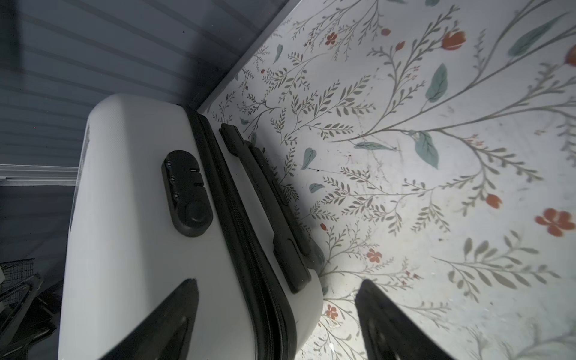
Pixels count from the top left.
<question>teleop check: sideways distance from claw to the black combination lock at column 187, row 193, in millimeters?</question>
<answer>77 millimeters left</answer>
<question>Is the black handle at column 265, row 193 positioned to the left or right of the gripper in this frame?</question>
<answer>left</answer>
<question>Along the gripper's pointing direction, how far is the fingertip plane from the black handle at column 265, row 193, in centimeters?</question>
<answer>approximately 13.9 centimeters</answer>
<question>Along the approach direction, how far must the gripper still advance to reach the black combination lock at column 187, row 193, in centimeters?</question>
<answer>approximately 9.0 centimeters</answer>
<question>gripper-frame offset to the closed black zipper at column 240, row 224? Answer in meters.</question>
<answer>0.034 meters left; 0.041 meters down; 0.094 meters forward</answer>
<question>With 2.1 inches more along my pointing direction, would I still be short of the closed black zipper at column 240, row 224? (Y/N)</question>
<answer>Y</answer>
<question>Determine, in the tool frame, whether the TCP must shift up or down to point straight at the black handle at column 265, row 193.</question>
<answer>down</answer>
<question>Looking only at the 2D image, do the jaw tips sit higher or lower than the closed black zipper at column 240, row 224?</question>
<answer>lower</answer>
